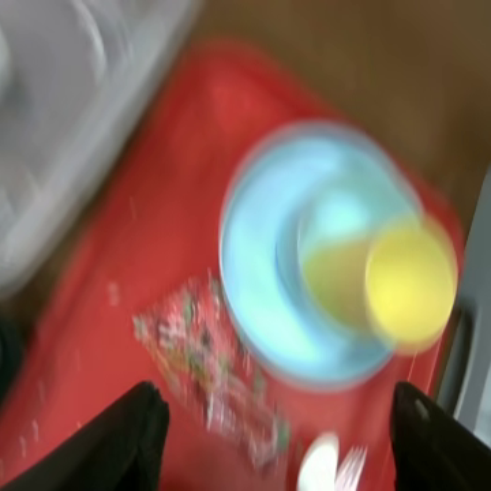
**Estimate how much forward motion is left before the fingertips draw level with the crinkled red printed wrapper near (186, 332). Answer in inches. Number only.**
6.1

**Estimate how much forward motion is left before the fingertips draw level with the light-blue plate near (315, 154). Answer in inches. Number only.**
10.1

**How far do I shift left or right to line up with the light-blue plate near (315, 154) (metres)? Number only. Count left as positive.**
-0.028

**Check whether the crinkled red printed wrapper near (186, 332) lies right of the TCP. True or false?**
False

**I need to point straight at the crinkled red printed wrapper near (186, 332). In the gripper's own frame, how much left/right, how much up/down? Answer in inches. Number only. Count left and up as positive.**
2.3, -3.9

